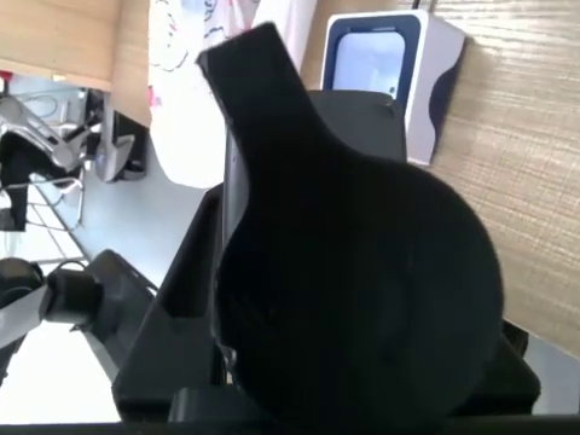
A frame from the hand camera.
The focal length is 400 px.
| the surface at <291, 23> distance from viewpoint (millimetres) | 401 |
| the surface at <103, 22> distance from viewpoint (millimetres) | 731 |
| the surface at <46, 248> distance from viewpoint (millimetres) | 2952 |
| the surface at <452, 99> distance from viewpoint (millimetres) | 317 |
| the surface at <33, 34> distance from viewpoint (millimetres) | 671 |
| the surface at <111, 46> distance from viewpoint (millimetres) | 754 |
